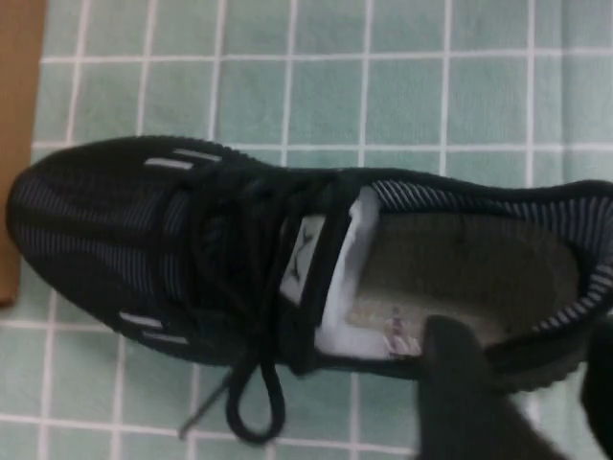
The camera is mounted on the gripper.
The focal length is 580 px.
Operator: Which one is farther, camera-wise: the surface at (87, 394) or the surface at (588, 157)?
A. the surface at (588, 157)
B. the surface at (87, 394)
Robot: B.
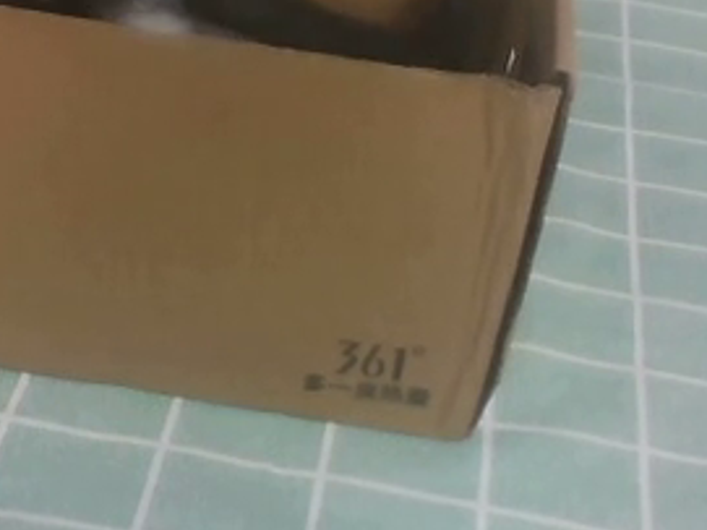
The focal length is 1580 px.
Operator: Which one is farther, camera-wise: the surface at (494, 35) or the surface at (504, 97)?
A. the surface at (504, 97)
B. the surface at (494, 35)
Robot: B.
